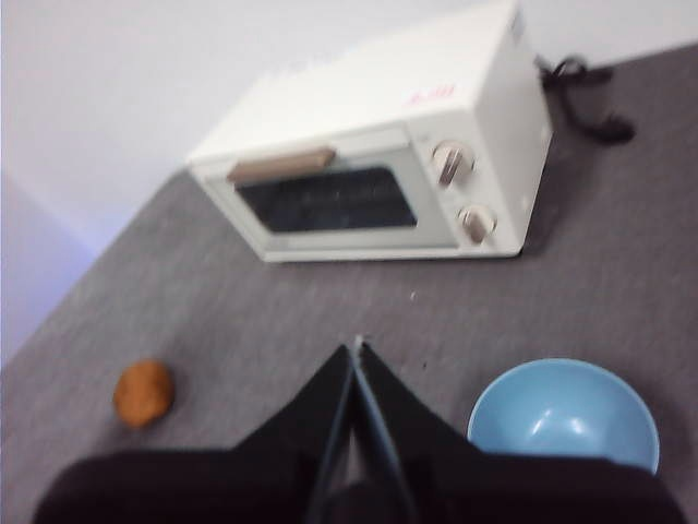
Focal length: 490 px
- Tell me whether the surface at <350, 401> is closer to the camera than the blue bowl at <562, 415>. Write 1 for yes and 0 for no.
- 1
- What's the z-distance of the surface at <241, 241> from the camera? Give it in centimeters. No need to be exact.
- 82 cm
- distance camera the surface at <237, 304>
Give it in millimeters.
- 695 mm
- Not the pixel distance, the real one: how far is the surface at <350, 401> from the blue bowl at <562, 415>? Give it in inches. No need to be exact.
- 13 in
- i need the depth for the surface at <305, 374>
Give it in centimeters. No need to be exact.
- 54 cm
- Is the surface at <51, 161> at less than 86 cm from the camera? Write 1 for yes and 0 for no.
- 0
